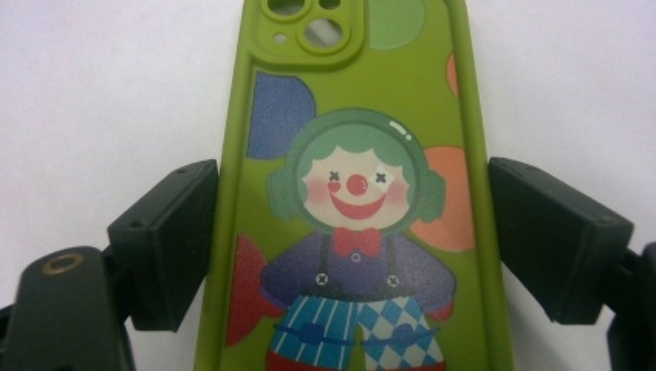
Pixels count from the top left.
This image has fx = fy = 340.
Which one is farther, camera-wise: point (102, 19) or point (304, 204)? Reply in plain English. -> Looks like point (102, 19).
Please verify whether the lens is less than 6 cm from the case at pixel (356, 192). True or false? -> False
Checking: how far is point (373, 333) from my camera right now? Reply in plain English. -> About 7.3 cm from the camera.
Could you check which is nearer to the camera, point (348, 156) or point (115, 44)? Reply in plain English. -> Point (348, 156), by the look of it.
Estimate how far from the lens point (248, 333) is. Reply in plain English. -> Point (248, 333) sits about 7.5 cm away.
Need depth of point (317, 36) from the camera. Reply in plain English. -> Estimated at 10.0 cm.
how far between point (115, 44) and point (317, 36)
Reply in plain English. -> That's roughly 7.8 cm.
